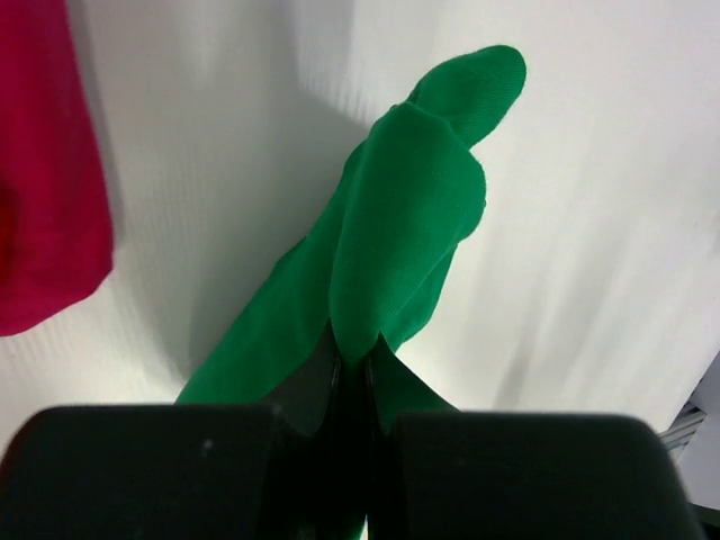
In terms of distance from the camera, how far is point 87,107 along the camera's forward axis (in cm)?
18.8

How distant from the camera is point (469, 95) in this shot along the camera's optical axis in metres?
0.138

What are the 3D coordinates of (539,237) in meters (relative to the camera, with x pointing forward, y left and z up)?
(0.360, -0.146, 0.028)

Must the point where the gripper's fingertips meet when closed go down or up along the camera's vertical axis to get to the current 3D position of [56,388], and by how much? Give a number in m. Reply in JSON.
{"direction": "down", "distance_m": 0.048}

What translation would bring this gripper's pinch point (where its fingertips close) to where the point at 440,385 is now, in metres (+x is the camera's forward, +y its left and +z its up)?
(0.251, -0.075, -0.084)

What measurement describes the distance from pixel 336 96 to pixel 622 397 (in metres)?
0.570

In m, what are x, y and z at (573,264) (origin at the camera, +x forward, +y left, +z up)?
(0.396, -0.191, 0.007)

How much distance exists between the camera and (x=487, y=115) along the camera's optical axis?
141 mm

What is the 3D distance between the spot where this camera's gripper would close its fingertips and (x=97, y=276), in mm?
132

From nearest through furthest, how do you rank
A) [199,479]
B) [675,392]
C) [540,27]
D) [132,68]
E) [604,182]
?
[199,479] → [132,68] → [540,27] → [604,182] → [675,392]

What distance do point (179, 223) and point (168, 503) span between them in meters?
0.225

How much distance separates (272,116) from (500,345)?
29.2 centimetres

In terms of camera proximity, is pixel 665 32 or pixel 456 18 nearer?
pixel 456 18

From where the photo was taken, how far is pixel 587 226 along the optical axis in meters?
0.378

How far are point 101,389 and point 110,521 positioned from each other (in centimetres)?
27.6

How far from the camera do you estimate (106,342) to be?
249mm

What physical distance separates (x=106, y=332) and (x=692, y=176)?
0.496 meters

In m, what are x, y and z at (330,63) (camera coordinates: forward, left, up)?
(0.227, 0.016, 0.108)

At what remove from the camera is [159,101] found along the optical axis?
0.668ft

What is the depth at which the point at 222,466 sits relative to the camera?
0.103 feet

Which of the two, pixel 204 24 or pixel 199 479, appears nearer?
pixel 199 479

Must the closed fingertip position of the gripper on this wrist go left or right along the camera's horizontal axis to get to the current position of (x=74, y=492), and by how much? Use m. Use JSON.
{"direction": "left", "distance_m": 0.017}

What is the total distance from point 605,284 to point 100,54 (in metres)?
0.442

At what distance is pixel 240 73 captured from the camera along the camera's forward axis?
21.2cm

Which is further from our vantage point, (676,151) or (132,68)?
(676,151)

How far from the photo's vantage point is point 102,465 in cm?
3.1

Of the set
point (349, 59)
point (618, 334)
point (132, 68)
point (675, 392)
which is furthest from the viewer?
point (675, 392)
